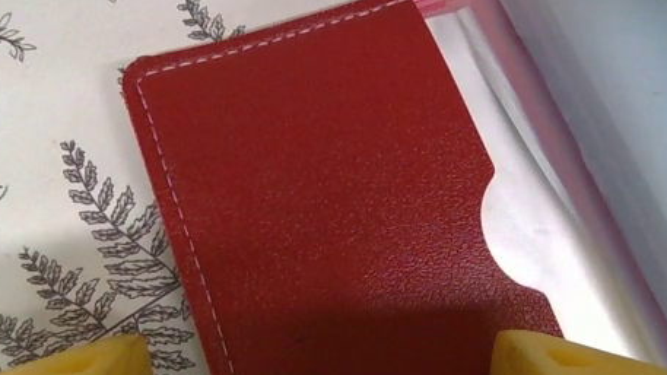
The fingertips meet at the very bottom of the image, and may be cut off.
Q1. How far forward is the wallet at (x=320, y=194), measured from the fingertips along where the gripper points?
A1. 1.9 centimeters

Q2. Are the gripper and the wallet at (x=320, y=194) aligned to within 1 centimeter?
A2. no

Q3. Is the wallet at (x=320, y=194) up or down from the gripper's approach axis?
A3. up

